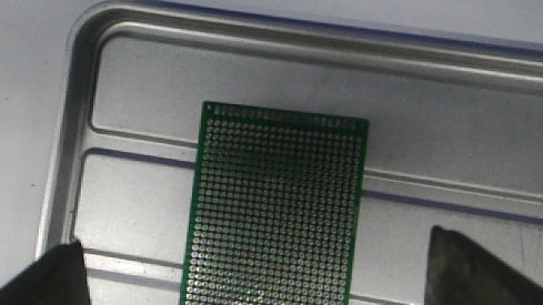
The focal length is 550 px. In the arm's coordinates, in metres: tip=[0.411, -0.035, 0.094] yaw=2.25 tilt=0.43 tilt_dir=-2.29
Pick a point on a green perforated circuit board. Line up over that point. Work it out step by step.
Green perforated circuit board: at (268, 263)
Where the gripper would land: (276, 231)
Offset right in the image ≈ -0.004 m
Offset up in the image ≈ -0.011 m
Image right, in the arm's axes = (cos(yaw), sin(yaw)) = (cos(2.25), sin(2.25)) = (-0.628, 0.778)
Image up, in the arm's axes = (-sin(yaw), cos(yaw)) = (-0.778, -0.628)
Move = offset right × image right + offset up × image up = -0.004 × (-0.628, 0.778) + (-0.011) × (-0.778, -0.628) = (0.011, 0.004) m
New position = tip + move = (0.411, -0.035) + (0.011, 0.004) = (0.422, -0.031) m
Length of the move = √(0.011² + 0.004²) = 0.012 m
Lined up to begin with (within 0.02 m)? 0.012 < 0.02, so yes
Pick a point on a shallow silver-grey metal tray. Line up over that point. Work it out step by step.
Shallow silver-grey metal tray: at (488, 133)
Where the gripper would land: (276, 231)
Offset right in the image ≈ 0.075 m
Offset up in the image ≈ 0.034 m
Image right, in the arm's axes = (cos(yaw), sin(yaw)) = (cos(2.25), sin(2.25)) = (-0.628, 0.778)
Image up, in the arm's axes = (-sin(yaw), cos(yaw)) = (-0.778, -0.628)
Move = offset right × image right + offset up × image up = 0.075 × (-0.628, 0.778) + 0.034 × (-0.778, -0.628) = (-0.074, 0.037) m
New position = tip + move = (0.411, -0.035) + (-0.074, 0.037) = (0.337, 0.002) m
Length of the move = √((-0.074)² + 0.037²) = 0.083 m
Lined up to begin with (within 0.02 m)? 0.083 ≥ 0.02, so no
